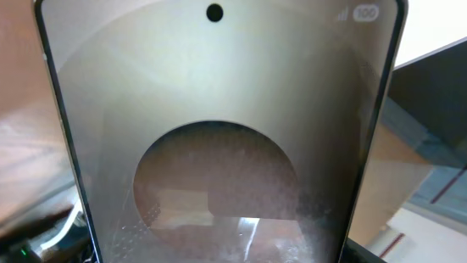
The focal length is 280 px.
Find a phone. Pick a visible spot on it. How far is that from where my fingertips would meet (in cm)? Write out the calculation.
Where the fingertips would meet: at (215, 250), depth ≈ 9.5 cm
Phone: at (220, 93), depth ≈ 6.8 cm
Ahead = object depth − fingertip depth = 6.8 − 9.5 = -2.7 cm
Right of the fingertips ≈ 0.1 cm
Down from the fingertips ≈ -4.8 cm
Straight-line distance = √(ahead² + right² + down²) = √((-2.7)² + 0.1² + (-4.8)²) = 5.5 cm
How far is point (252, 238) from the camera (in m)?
0.09
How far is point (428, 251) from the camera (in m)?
2.21
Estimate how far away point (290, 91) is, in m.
0.07
